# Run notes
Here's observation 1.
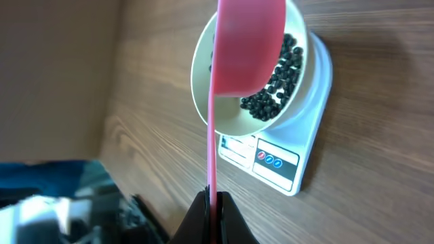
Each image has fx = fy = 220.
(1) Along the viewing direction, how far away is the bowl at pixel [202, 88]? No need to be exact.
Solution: Along the camera's viewing axis, the bowl at pixel [202, 88] is 12 inches out.
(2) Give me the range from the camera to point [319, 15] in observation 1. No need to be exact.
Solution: Looking through the camera, point [319, 15] in observation 1 is about 11 inches away.
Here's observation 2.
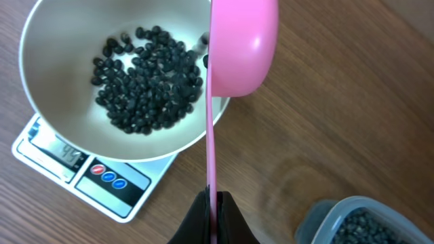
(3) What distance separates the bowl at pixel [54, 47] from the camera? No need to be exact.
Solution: In camera coordinates, the bowl at pixel [54, 47] has a depth of 7 inches.
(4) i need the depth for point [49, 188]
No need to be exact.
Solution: From the lens, point [49, 188] is about 10 inches away.
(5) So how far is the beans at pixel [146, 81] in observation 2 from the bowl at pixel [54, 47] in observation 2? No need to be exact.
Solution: Measured in 3D, the distance from the beans at pixel [146, 81] in observation 2 to the bowl at pixel [54, 47] in observation 2 is 3 inches.
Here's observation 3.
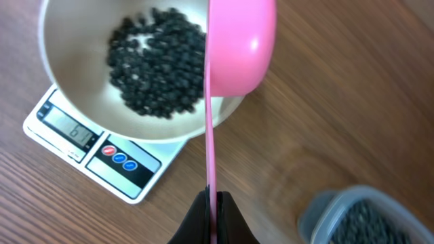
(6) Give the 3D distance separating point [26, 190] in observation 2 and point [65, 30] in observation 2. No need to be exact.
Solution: The direct distance between point [26, 190] in observation 2 and point [65, 30] in observation 2 works out to 7 inches.
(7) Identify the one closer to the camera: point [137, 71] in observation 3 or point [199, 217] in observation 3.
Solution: Measured from the camera, the closer of point [137, 71] in observation 3 and point [199, 217] in observation 3 is point [199, 217] in observation 3.
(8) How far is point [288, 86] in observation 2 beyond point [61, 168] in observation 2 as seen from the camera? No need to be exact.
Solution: The distance from the camera to point [288, 86] in observation 2 exceeds that to point [61, 168] in observation 2 by 3 inches.
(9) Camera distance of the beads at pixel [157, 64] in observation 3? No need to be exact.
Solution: The beads at pixel [157, 64] in observation 3 is at a depth of 9 inches.
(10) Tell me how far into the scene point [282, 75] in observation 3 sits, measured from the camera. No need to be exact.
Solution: Point [282, 75] in observation 3 lies at roughly 12 inches from the camera.
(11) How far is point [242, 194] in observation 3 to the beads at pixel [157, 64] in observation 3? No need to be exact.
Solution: Between point [242, 194] in observation 3 and the beads at pixel [157, 64] in observation 3, the distance is 8 inches.
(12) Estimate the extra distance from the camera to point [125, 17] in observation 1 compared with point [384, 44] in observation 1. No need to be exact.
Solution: Subtracting the depth of point [384, 44] in observation 1 from that of point [125, 17] in observation 1 gives 21 inches.
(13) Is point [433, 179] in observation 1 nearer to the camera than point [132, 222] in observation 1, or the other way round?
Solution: Of point [132, 222] in observation 1 and point [433, 179] in observation 1, the camera is closer to point [433, 179] in observation 1.
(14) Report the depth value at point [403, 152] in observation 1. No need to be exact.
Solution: The camera is separated from point [403, 152] in observation 1 by 9 inches.
